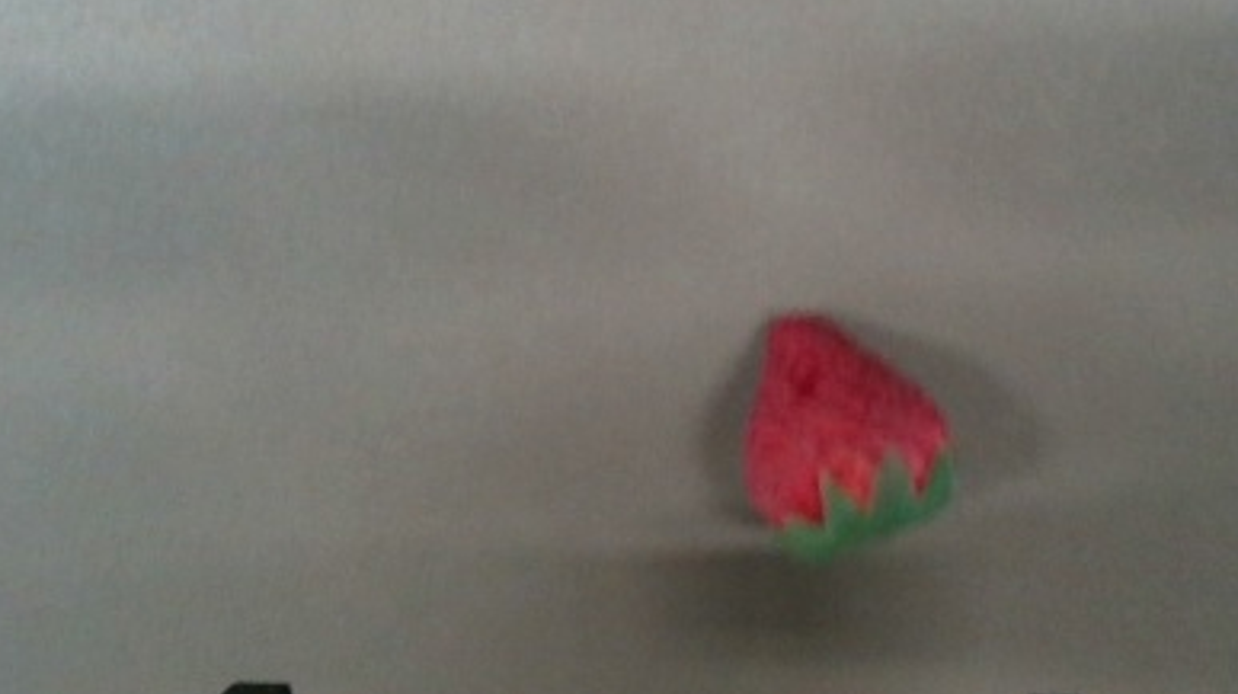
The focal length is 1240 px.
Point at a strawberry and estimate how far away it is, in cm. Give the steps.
Position in the image: (842, 442)
Endpoints: (847, 331), (847, 548)
Apparent span = 548 − 331 = 217 px
Actual span ≈ 3.3 cm
Depth = focal length × actual span ÷ apparent span = 1240 × 3.3 ÷ 217 = 18.9 cm
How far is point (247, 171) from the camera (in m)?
0.19
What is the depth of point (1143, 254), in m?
0.19
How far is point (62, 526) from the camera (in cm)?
20.8
